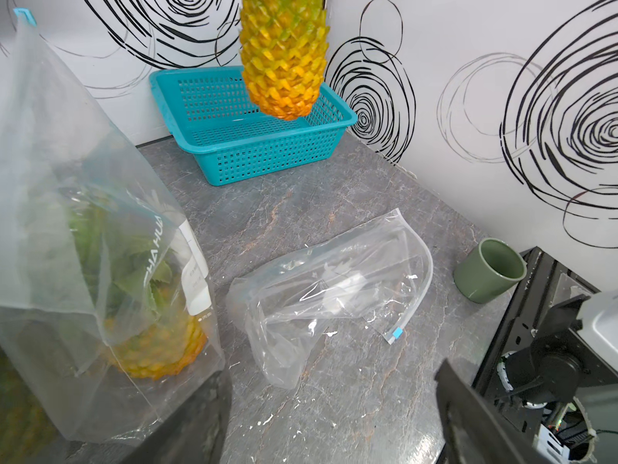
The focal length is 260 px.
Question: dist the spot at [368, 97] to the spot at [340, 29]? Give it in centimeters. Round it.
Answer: 17

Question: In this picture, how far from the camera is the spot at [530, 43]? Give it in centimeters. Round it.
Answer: 41

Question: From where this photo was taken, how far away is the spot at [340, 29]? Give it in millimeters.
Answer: 664

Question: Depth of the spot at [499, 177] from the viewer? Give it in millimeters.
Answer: 530

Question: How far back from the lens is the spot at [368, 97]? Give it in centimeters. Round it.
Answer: 69

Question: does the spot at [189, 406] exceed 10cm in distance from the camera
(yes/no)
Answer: no

